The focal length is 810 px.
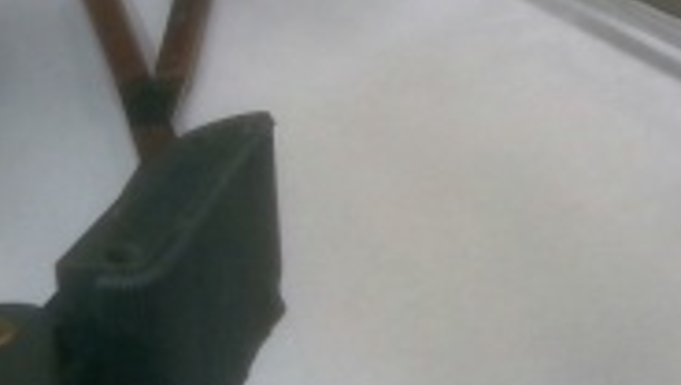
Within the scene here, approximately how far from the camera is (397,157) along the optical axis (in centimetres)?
27.0

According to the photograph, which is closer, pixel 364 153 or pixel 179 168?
pixel 179 168

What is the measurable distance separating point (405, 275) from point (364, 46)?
11.1 centimetres

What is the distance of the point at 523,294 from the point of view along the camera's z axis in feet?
0.736

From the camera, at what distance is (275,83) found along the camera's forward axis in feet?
1.018

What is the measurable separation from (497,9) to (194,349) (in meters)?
0.258

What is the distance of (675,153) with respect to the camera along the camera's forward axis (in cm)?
24.1

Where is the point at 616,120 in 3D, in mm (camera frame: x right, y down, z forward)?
(91, -24, 255)

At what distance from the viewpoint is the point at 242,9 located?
13.73 inches

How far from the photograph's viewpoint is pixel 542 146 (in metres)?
0.257

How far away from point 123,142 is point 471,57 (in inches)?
5.19

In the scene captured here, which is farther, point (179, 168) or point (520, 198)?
point (520, 198)

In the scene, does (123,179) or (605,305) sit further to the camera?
(123,179)

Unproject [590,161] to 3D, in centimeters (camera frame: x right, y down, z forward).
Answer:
(7.9, -1.0, 24.8)

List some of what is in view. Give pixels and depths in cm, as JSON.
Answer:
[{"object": "crossed handles", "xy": [112, 20], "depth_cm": 35.5}]

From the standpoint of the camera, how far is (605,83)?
26.7 cm

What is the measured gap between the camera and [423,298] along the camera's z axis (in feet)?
0.761

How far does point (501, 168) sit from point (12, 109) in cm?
20.1
